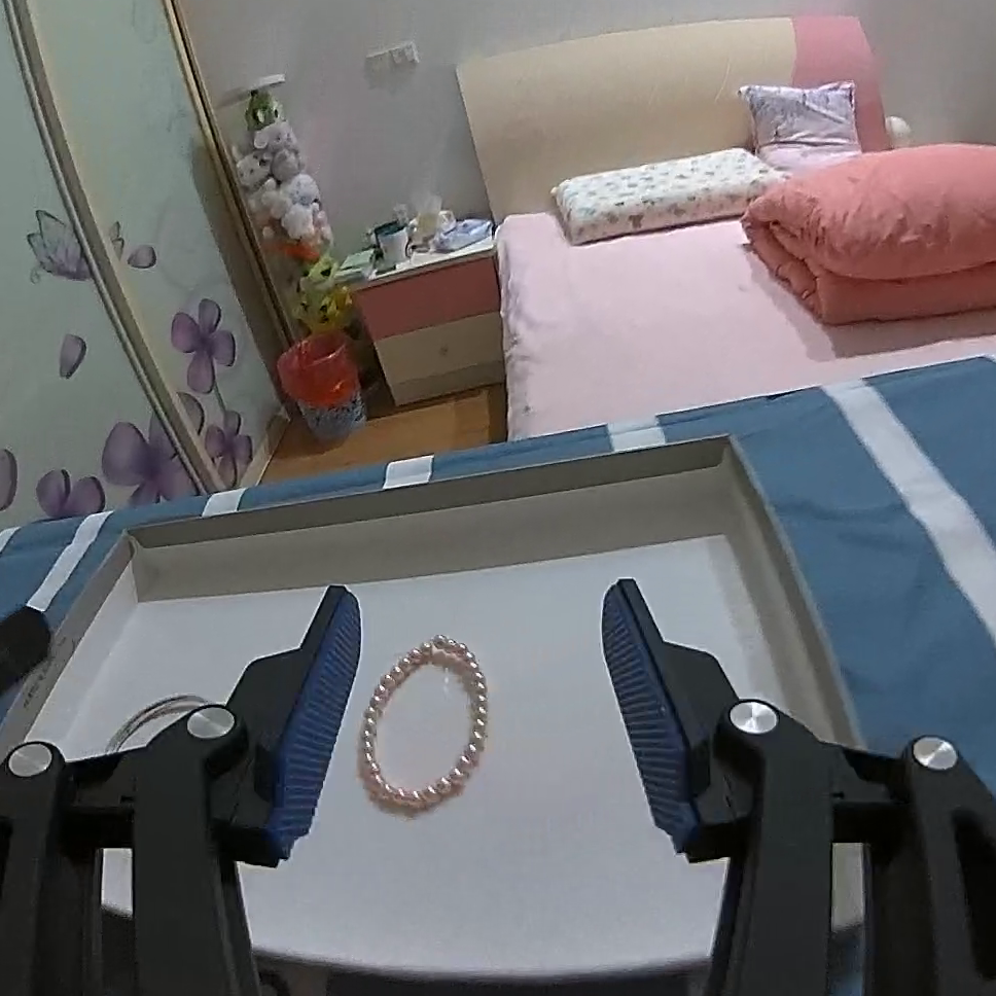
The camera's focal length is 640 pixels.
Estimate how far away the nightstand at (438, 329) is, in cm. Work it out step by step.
Physical size ≈ 45.7 cm
Edges: (420, 254), (453, 391)
Apparent size = sqrt((453 - 420)^2 + (391 - 254)^2) = 141 px
Distance from the camera = focal length * physical size / apparent size = 640 * 45.7 / 141 = 207.4 cm
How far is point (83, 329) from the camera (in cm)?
127.2
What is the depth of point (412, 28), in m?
1.781
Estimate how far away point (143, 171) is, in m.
1.532
